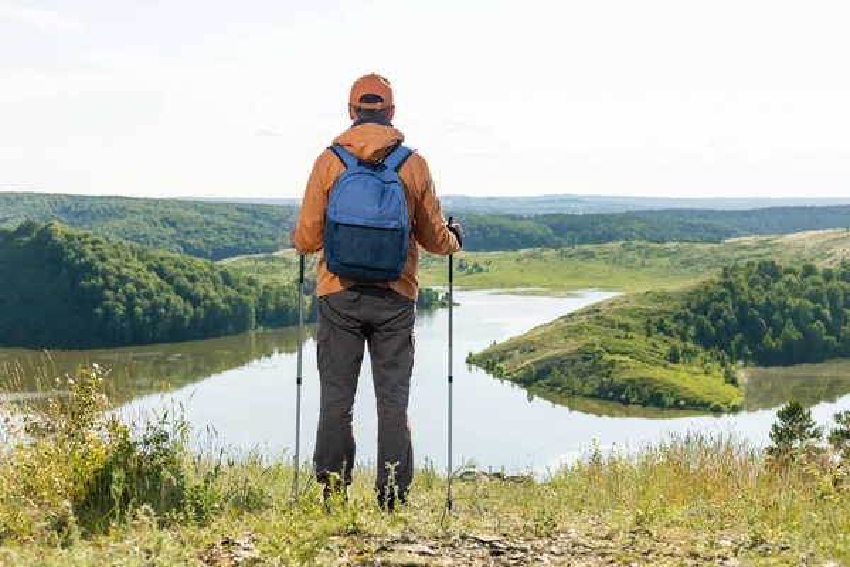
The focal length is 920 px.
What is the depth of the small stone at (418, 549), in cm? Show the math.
Endpoints: (398, 545), (439, 554)
Physical span: about 18.8 cm
Span in pixels = sqrt((439 - 398)^2 + (554 - 545)^2) = 42 px
Distance from the camera = focal length * physical span / span in pixels = 920 * 18.8 / 42 = 411.8 cm
